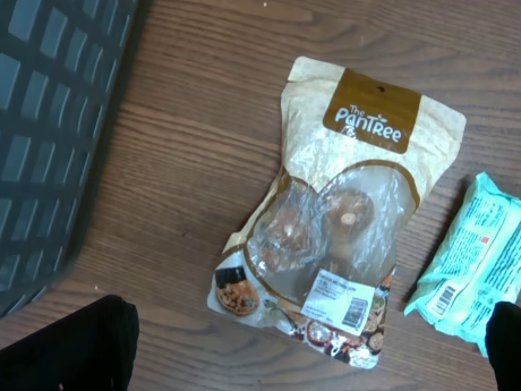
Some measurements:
### Determine which is closer to the fingertips between the grey basket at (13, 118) and the teal packet. Format: JSON
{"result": "grey basket"}

